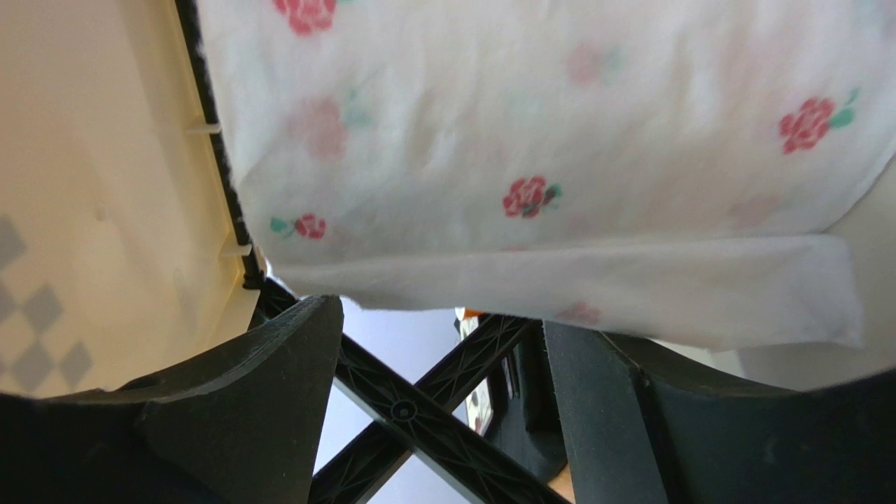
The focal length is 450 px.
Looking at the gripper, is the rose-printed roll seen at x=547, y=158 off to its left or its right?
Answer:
Right
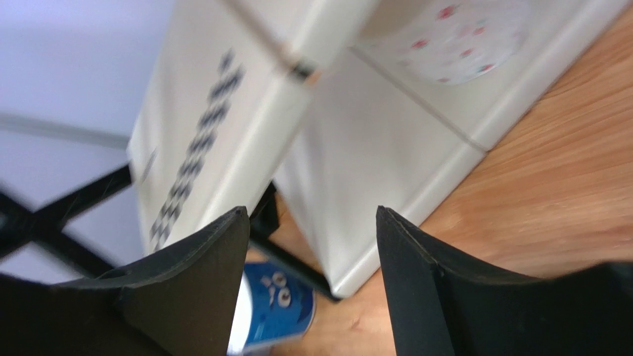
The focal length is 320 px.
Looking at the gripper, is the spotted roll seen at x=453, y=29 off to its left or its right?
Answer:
Right
